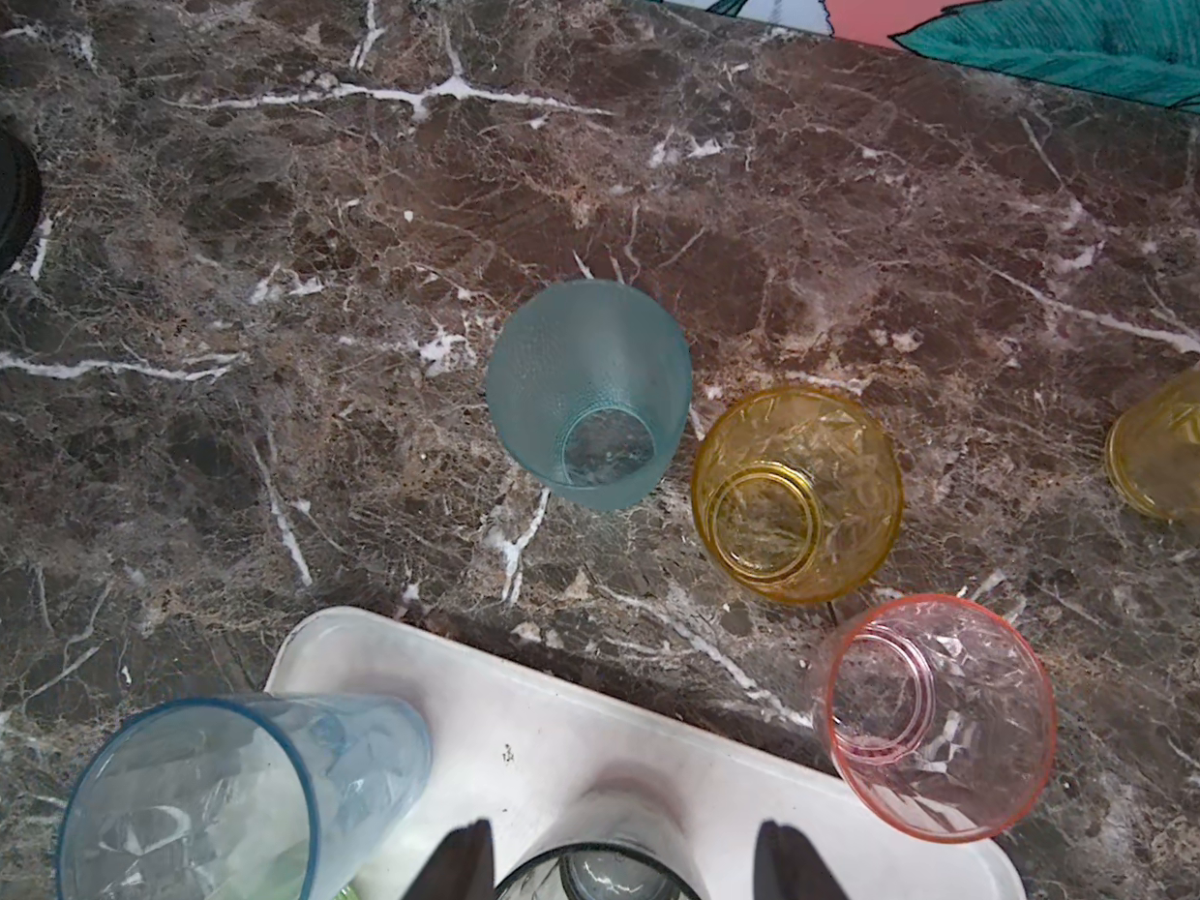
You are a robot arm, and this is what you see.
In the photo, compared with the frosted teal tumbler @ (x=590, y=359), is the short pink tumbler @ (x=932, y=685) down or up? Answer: down
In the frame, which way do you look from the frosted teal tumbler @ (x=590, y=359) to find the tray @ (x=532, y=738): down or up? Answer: down
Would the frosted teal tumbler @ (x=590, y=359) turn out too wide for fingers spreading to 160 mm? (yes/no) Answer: No.
